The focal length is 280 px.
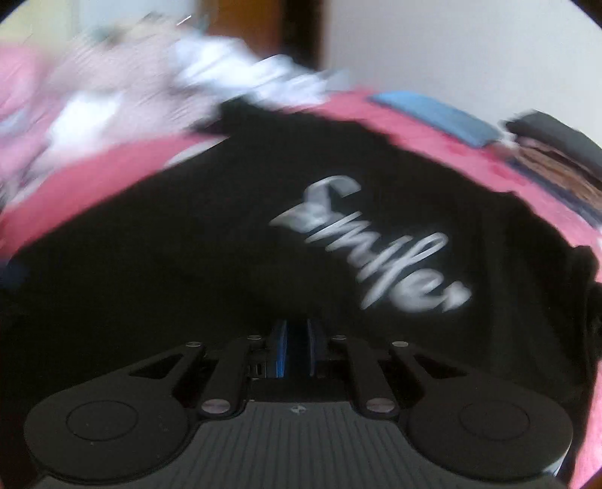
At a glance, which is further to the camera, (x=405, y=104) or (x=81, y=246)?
(x=405, y=104)

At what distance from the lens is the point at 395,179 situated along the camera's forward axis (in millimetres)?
302

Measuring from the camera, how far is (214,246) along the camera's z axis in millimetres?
220

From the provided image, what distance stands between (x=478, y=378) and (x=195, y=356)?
89mm

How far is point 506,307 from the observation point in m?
0.167

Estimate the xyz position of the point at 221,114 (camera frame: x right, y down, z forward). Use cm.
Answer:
(-11.9, -21.9, 37.4)

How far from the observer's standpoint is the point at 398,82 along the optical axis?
4.085ft

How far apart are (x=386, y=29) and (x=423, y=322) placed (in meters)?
1.644

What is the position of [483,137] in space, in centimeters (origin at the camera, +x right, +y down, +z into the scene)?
(40.4, -26.6, 47.5)

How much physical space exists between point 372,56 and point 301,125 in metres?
1.354

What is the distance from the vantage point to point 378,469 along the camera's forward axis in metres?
0.040

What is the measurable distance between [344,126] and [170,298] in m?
0.364

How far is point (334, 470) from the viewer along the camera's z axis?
3.8cm

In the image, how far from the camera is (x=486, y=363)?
138 millimetres

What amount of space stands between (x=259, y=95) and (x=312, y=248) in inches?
16.23

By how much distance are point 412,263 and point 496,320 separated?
0.082 meters

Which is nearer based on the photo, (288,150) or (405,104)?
(288,150)

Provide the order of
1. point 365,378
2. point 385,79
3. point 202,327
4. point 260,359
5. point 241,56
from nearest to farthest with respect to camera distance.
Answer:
point 365,378, point 260,359, point 202,327, point 241,56, point 385,79

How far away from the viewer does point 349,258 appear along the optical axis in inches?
8.36

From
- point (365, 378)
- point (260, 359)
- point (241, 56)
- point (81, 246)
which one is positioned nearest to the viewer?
point (365, 378)

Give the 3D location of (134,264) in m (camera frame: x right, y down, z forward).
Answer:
(-0.138, 0.005, 0.205)

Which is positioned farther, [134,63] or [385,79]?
[385,79]

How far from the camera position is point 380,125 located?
46.8cm
